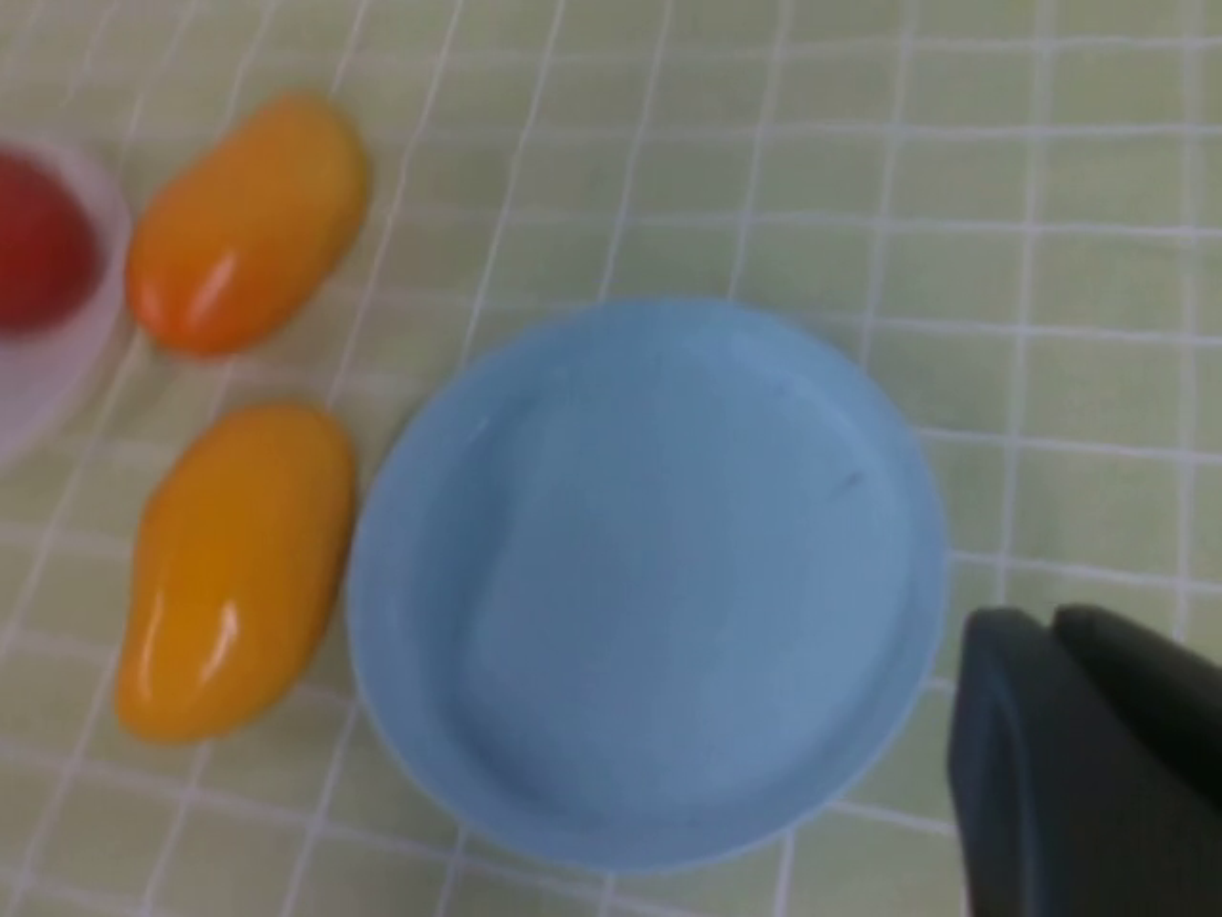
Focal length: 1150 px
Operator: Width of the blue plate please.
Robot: About 7.5 inches.
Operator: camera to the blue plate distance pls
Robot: About 15.1 inches.
